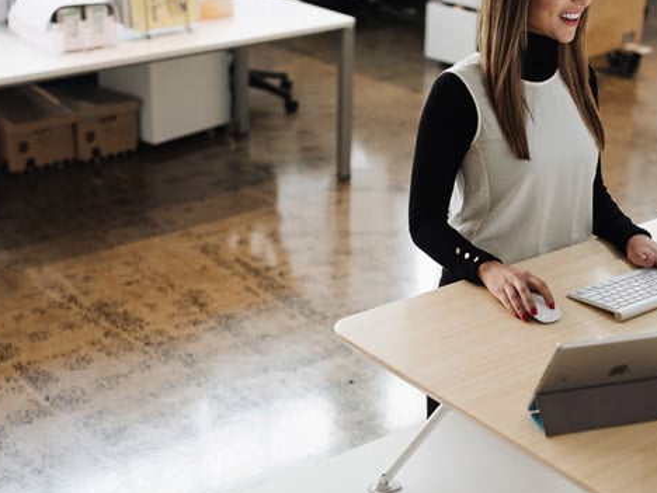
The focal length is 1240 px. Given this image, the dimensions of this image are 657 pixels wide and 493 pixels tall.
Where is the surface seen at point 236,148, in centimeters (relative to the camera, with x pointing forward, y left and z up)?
(576, 43, 46)

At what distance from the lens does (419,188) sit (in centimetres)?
238

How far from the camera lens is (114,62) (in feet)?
14.9

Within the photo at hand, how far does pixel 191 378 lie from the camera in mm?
3770

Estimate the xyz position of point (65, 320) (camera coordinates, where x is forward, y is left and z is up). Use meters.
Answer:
(4.12, 0.87, -0.25)

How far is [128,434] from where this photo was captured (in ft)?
11.4

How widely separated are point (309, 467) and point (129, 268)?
2449 millimetres

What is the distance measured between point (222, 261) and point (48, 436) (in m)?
1.26

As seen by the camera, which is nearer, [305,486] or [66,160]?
[305,486]

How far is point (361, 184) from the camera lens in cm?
533

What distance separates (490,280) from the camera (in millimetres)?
2211

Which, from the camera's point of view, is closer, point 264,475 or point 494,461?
point 494,461

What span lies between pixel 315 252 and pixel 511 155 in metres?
2.30

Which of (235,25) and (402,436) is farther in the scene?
(235,25)

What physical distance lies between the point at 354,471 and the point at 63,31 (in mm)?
2860

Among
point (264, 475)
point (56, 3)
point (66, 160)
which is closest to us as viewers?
point (264, 475)

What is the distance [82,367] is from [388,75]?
3.54m

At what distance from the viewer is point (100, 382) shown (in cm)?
375

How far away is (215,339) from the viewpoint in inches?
157

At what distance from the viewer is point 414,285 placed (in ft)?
14.4

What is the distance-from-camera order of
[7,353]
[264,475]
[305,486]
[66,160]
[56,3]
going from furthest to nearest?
[66,160] → [56,3] → [7,353] → [264,475] → [305,486]

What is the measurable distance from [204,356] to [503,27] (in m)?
1.89

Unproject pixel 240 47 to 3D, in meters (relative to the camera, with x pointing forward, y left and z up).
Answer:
(5.05, 0.36, 0.81)
